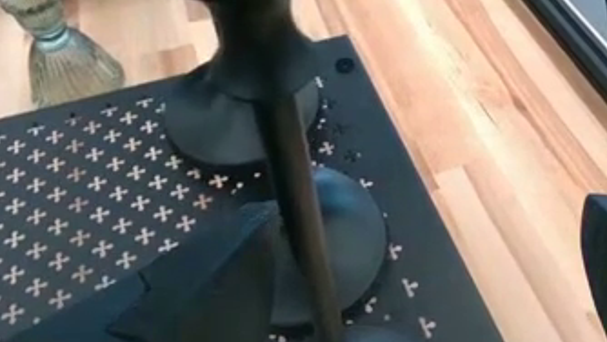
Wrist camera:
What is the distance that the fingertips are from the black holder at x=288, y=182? 0.040 meters
